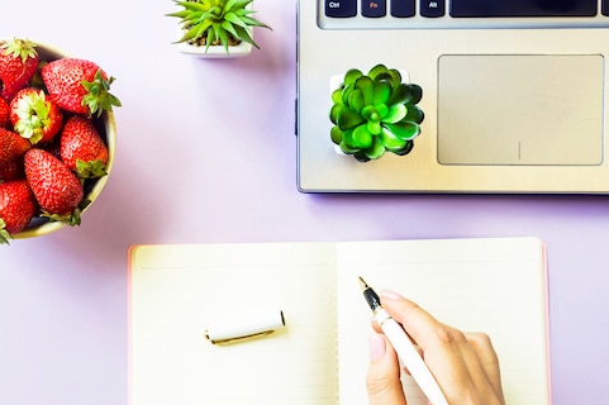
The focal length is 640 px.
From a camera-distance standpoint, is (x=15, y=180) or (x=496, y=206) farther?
(x=496, y=206)

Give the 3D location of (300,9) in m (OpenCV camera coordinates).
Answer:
(0.00, -0.17, 0.54)

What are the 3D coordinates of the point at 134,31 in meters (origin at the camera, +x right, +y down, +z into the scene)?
(-0.16, -0.16, 0.60)

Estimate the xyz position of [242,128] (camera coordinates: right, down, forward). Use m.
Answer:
(-0.06, -0.07, 0.61)

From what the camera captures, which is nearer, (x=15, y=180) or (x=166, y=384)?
(x=15, y=180)

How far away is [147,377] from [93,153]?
0.75 ft

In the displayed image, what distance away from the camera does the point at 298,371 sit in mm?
606

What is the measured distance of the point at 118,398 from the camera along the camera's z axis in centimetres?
61

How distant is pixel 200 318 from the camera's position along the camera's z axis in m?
0.60

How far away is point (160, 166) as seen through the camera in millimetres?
609

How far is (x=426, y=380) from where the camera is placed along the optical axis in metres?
0.51

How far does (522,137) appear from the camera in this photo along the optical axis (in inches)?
22.5

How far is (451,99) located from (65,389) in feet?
1.48

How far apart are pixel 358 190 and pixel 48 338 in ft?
1.07

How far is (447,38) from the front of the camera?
557mm

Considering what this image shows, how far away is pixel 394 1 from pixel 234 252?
0.27 metres

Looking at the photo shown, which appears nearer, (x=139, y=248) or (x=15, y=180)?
(x=15, y=180)

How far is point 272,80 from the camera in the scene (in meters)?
0.61

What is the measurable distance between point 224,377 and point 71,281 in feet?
0.57

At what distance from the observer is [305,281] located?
0.61 metres

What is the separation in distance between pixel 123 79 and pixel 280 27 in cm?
16
